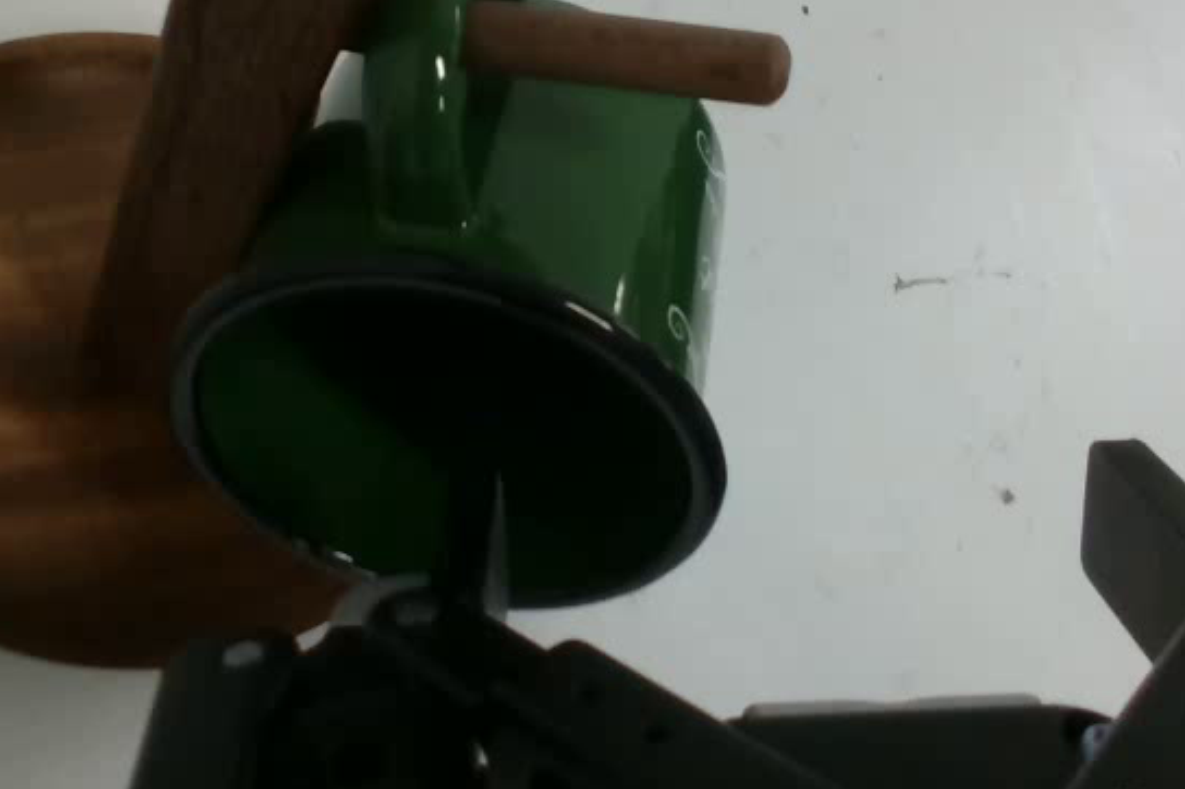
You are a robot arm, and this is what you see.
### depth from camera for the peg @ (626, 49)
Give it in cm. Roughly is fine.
~18 centimetres

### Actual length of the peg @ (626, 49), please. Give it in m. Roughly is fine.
~0.04 metres

